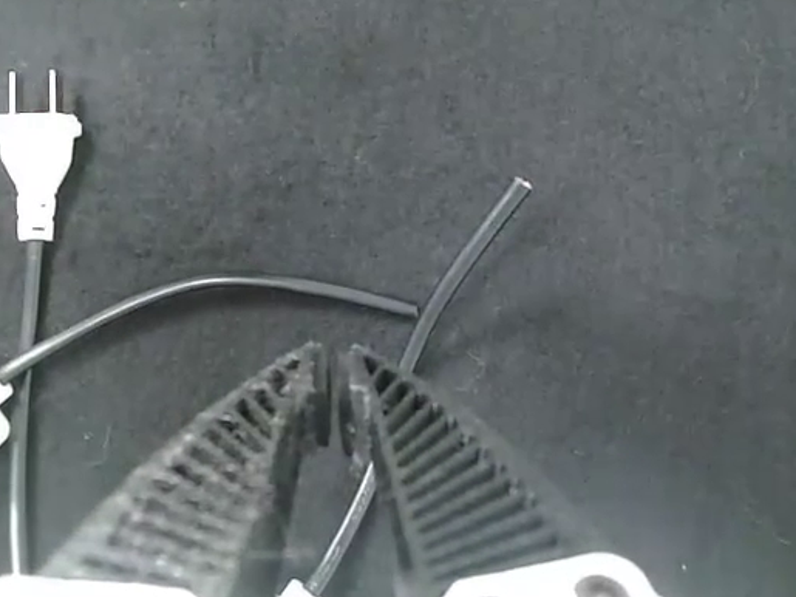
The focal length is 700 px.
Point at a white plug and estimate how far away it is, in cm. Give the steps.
Pixel: (36, 139)
Edge pixels: (4, 163), (73, 145)
Apparent span = sqrt((73 - 4)^2 + (163 - 145)^2) = 71 px
Real span ≈ 2.1 cm
Depth = focal length * real span / apparent span = 700 * 2.1 / 71 = 20.7 cm
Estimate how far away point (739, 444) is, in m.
0.199
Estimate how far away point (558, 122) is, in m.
0.219
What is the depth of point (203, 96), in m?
0.225
